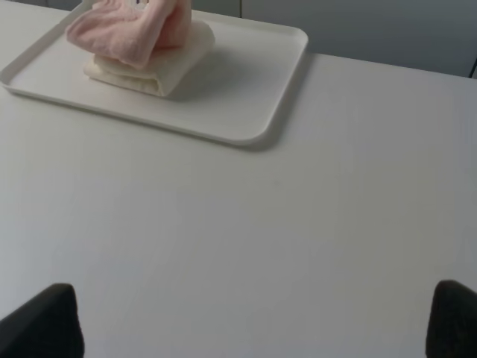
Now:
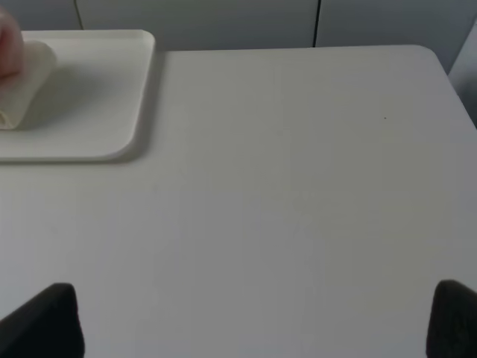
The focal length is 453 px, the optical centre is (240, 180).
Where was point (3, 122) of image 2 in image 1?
[156, 89]
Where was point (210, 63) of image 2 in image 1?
[358, 72]
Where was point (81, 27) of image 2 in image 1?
[241, 15]
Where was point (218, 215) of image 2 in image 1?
[332, 225]
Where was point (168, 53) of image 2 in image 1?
[317, 55]
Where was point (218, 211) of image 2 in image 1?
[333, 221]
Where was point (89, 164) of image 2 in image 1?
[221, 145]
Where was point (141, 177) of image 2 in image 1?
[266, 168]
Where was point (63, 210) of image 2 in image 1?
[189, 181]
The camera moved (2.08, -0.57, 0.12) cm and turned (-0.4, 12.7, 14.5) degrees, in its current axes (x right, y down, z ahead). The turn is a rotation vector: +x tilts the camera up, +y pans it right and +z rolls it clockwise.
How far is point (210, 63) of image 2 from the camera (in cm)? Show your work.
In image 1: (358, 72)
Lens distortion: small
Without the rotation = (358, 72) rotated by (0.4, -12.7, -14.5) degrees = (226, 58)
Disparity in x = 226 - 210 = 16 px
Pixels from centre = 226 - 240 = -14 px
Depth = (focal length * move right - pixels from centre * move ahead) / disparity = (453 * 2.08 - (-14) * 0.12) / 16 = (942.24 - (-1.68)) / 16 = 943.92 / 16 = 59.0 cm
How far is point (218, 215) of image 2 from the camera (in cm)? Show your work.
In image 1: (332, 225)
Lens distortion: small
Without the rotation = (332, 225) rotated by (0.4, -12.7, -14.5) degrees = (239, 209)
Disparity in x = 239 - 218 = 21 px
Pixels from centre = 239 - 240 = -1 px
Depth = (focal length * move right - pixels from centre * move ahead) / disparity = (453 * 2.08 - (-1) * 0.12) / 21 = (942.24 - (-0.12)) / 21 = 942.36 / 21 = 44.9 cm
